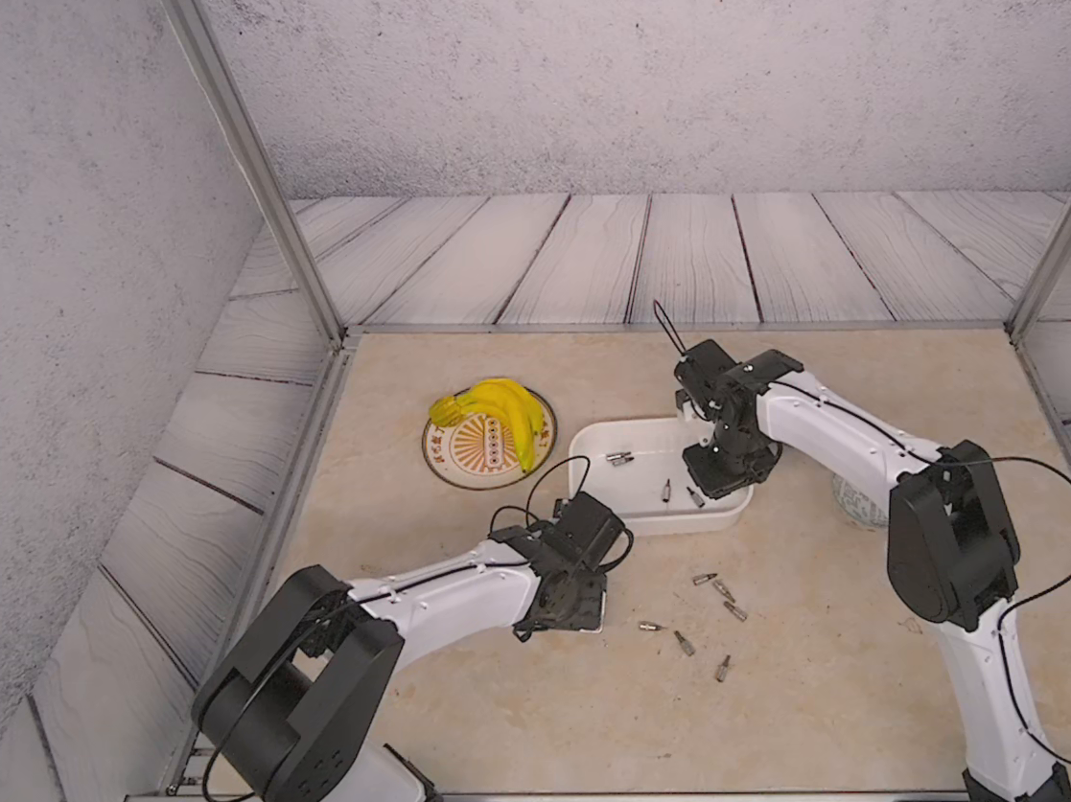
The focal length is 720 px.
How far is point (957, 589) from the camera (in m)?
0.567
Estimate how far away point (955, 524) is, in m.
0.608
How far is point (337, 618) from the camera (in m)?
0.491
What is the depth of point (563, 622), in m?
0.789
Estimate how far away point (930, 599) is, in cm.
57.5
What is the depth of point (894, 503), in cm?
57.1
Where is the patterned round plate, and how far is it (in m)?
(477, 452), 1.064 m
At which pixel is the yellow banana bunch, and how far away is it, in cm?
(523, 414), 103.3 cm
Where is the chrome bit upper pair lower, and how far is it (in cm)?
(738, 612), 90.3 cm
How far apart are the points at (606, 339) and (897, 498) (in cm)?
72.9
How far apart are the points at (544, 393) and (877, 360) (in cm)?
55.1
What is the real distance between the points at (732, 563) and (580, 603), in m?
0.242
